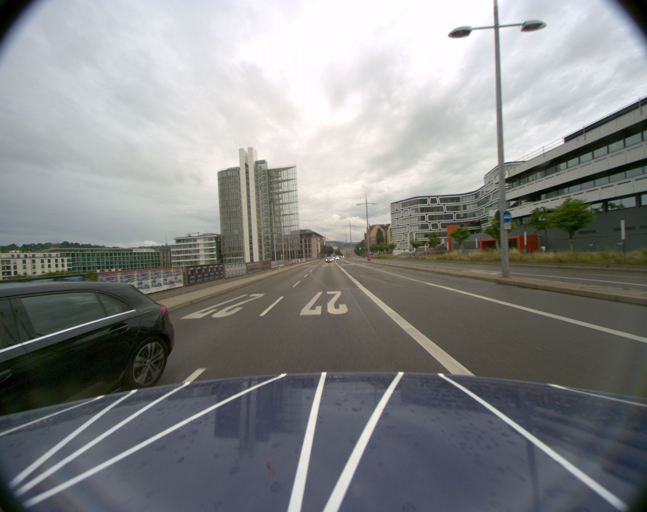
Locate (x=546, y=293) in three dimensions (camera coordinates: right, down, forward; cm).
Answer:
(827, 131, 846)

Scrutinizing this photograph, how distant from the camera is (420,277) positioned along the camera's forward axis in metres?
17.0

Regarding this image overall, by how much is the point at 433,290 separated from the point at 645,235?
40.7 m

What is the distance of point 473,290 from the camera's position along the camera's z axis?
34.7 feet

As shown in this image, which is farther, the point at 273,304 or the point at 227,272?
the point at 227,272

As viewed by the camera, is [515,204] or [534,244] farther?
[515,204]

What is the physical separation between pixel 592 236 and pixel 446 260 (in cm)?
2157

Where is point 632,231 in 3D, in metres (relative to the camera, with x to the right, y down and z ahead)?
(41.65, -3.66, 30.70)

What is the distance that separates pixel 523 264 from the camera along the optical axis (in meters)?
23.4

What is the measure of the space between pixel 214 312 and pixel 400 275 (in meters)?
15.5

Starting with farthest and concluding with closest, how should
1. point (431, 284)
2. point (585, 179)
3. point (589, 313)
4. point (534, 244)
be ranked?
point (534, 244) > point (585, 179) > point (431, 284) > point (589, 313)

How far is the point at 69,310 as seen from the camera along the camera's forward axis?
7.24 ft

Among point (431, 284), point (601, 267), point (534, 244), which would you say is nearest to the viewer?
point (431, 284)

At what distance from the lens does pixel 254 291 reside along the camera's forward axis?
11.8 m

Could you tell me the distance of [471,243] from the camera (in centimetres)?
6551

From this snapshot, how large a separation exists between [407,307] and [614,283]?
1238cm

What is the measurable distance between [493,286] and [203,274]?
48.2 ft

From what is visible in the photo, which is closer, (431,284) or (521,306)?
(521,306)

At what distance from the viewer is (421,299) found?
9.05m

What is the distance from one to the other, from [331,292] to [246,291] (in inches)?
177

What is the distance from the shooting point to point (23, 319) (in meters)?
1.89

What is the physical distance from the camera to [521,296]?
8.94 meters

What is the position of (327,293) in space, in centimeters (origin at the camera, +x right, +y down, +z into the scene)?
(12, 159, 1031)
